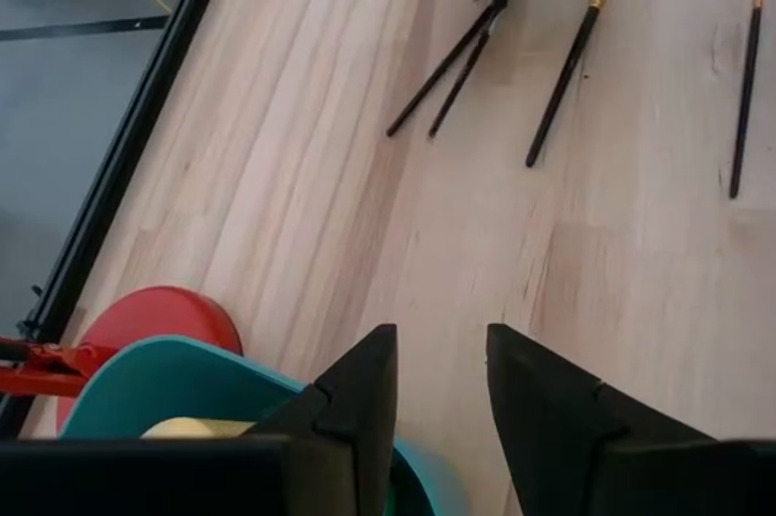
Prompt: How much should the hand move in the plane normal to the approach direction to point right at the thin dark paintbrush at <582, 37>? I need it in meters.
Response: 0.117 m right, 0.095 m up.

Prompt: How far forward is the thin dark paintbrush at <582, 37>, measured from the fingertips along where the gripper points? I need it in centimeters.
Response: Roughly 26.9 cm.

